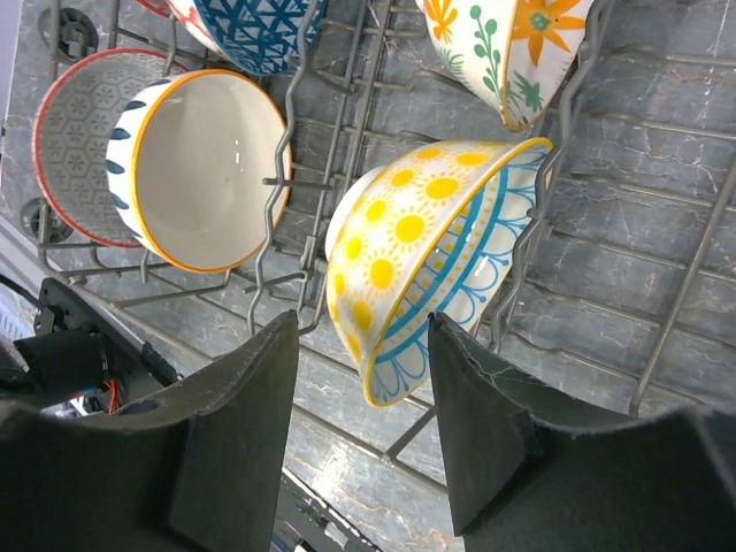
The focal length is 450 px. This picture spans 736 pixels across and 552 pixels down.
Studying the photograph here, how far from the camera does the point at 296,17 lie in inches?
10.84

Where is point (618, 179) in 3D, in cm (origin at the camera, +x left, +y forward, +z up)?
(-12.1, 21.5, 4.7)

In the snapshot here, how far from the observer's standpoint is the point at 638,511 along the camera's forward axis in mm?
41

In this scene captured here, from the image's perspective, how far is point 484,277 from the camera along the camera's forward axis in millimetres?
220

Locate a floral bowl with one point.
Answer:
[506, 45]

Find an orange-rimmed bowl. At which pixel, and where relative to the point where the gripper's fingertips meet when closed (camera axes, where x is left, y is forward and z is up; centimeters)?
(207, 173), offset (9.5, 12.0, 8.0)

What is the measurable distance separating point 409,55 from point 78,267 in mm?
368

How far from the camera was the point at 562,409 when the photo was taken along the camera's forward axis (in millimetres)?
73

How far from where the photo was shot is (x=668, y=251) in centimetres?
20.9

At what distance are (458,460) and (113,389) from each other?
1.301ft

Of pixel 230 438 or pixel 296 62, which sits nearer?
pixel 230 438

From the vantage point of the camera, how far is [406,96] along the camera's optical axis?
261 mm

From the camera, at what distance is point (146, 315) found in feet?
1.280

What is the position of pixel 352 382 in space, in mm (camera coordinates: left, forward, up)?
(10, 299, -70)

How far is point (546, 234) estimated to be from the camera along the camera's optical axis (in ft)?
0.752

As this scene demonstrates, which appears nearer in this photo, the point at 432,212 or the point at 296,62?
the point at 432,212

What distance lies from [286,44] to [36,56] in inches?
12.65

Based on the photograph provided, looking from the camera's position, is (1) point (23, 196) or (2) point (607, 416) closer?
(2) point (607, 416)

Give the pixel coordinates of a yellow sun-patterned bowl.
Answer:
[426, 254]

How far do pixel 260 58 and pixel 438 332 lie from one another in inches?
8.13
